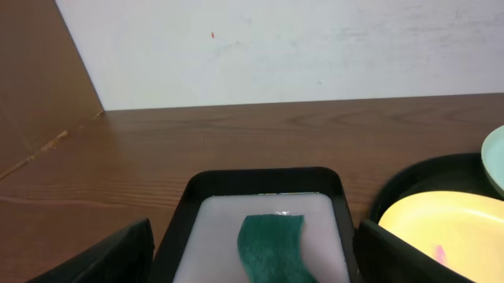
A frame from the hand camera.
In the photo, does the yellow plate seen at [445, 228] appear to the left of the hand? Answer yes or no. no
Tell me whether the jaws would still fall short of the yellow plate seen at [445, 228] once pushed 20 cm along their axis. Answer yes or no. no
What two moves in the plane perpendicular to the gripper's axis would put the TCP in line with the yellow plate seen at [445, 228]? right by 20.3 cm; down by 12.7 cm
